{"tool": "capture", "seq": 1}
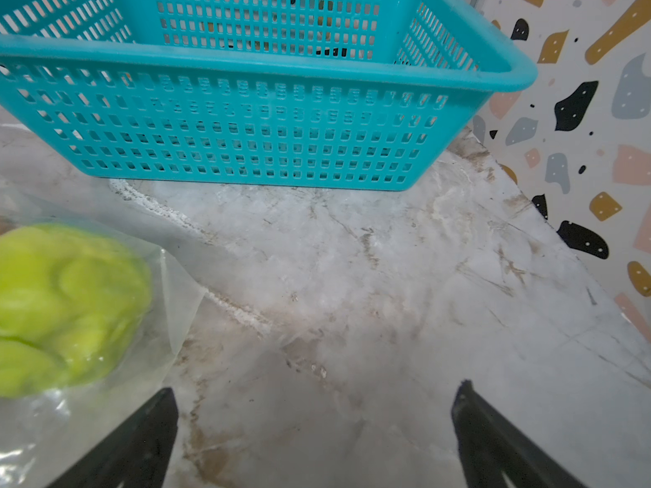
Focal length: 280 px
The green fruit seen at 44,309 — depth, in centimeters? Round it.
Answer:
10
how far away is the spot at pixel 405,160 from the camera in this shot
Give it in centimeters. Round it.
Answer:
21
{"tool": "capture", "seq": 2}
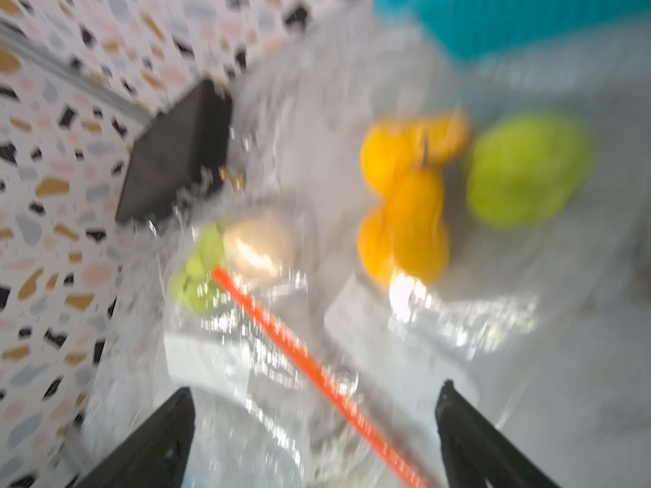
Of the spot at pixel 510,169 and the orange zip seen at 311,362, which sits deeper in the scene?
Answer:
orange zip seen at 311,362
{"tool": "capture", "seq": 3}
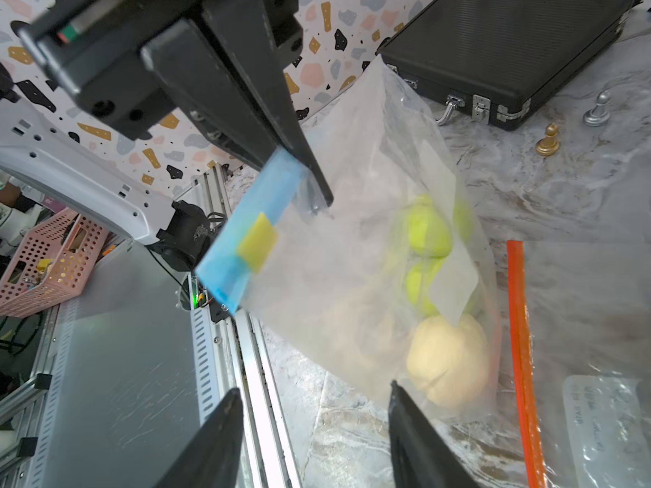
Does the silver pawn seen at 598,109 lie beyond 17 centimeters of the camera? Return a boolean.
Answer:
True
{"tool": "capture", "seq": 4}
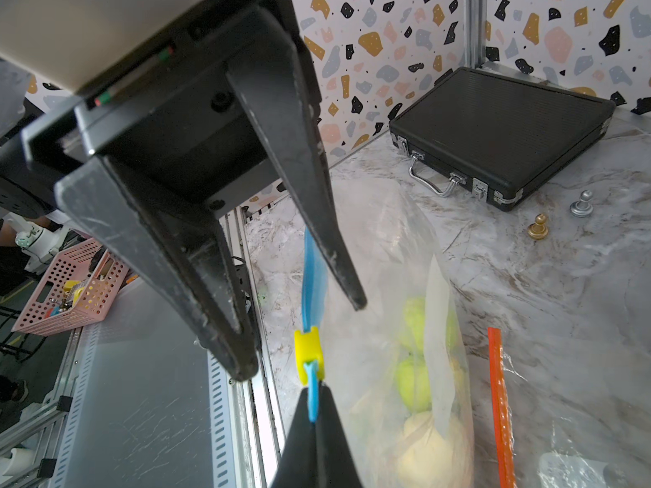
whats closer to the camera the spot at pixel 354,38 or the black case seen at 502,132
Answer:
black case seen at 502,132
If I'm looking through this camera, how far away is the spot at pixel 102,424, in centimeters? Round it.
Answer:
56
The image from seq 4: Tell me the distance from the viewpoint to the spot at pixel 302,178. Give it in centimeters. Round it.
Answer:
9
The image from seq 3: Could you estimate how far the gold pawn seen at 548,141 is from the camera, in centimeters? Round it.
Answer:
37
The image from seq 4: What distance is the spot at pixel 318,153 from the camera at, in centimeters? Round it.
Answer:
9
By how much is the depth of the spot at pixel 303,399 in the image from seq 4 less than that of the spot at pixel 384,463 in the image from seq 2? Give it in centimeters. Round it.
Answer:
14
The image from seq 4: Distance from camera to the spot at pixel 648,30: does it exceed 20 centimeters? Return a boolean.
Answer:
True
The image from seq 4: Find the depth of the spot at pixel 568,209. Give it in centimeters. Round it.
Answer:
43
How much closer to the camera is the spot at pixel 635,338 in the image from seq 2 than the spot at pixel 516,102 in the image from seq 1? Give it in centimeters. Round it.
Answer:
17
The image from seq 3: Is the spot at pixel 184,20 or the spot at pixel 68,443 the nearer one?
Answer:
spot at pixel 184,20
